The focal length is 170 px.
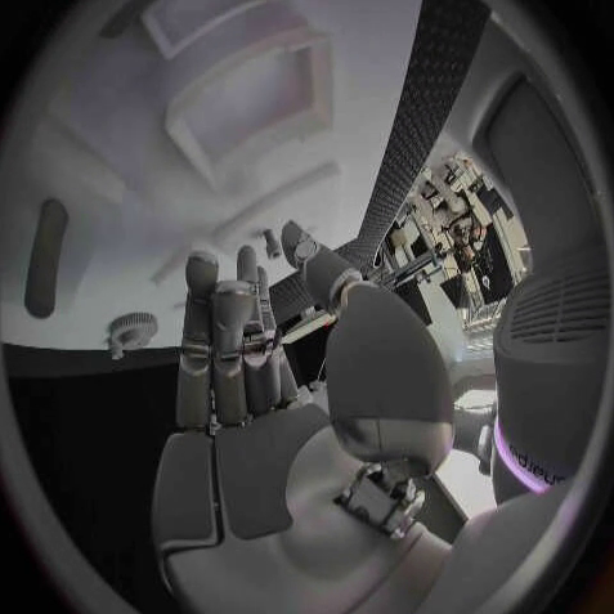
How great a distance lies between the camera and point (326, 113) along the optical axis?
80 mm

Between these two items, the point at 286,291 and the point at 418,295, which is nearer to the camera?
the point at 286,291

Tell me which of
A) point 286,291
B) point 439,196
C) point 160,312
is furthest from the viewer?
point 439,196

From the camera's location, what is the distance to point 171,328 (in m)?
0.216

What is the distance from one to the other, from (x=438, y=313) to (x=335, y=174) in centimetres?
370.3

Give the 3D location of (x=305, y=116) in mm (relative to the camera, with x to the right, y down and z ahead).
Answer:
(0, -88, 77)

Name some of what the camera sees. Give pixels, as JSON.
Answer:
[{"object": "gear", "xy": [128, 331]}]

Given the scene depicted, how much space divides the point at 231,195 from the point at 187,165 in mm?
36

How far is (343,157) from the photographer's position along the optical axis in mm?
118

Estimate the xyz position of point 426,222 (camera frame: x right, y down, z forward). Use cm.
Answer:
(170.4, -96.1, 200.2)

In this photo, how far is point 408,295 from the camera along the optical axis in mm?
1171

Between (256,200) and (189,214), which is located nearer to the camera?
(189,214)

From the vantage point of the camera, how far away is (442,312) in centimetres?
280.0

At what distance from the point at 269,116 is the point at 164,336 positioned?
284mm

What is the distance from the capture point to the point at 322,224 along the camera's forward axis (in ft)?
0.627

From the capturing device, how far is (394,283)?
4.017ft

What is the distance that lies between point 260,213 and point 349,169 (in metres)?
0.084

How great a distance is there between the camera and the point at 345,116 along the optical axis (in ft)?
0.281
